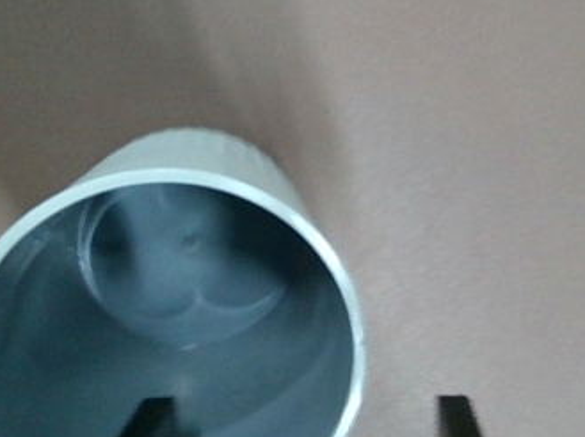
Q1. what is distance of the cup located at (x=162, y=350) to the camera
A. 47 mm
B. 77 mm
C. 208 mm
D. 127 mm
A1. C

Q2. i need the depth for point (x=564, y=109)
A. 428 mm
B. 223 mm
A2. B

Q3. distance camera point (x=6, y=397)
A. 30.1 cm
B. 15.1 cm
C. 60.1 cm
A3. B

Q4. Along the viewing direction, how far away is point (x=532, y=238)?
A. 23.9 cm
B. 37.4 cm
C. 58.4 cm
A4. A

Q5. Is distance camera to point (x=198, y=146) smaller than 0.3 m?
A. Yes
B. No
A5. A

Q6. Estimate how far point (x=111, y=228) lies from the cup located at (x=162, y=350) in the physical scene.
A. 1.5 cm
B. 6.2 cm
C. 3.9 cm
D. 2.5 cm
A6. C

